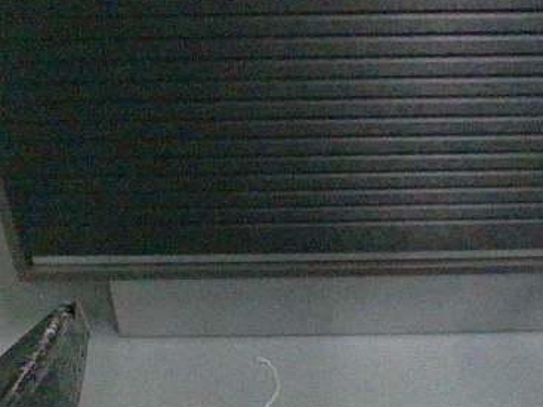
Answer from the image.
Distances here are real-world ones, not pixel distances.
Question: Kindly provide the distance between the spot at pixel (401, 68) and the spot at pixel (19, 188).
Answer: 45.4 cm

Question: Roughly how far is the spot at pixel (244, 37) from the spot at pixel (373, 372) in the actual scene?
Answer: 48.4 cm

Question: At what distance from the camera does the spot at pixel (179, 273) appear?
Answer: 75.1 cm

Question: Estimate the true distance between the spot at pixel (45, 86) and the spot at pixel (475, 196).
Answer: 49.6 cm

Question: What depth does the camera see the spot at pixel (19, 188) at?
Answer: 69.8 cm

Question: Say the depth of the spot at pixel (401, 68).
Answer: 62.1 cm

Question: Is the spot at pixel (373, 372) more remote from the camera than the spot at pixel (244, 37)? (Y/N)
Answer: Y

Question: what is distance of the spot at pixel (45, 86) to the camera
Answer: 63.2 cm

